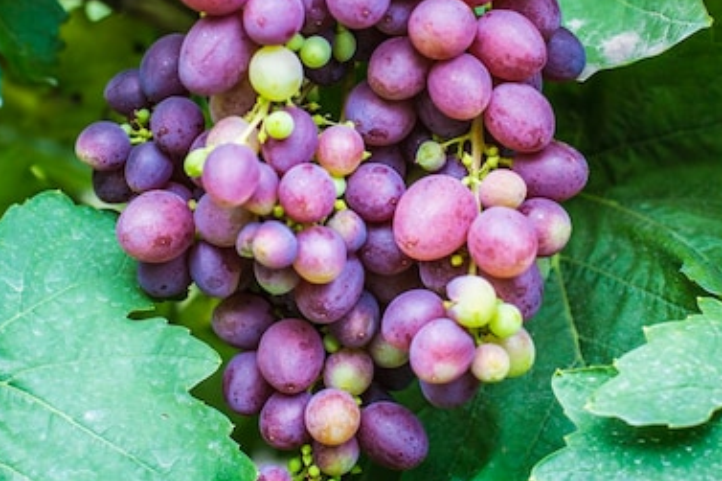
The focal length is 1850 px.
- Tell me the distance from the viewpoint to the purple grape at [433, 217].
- around 458 millimeters
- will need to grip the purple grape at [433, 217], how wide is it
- around 19 millimeters
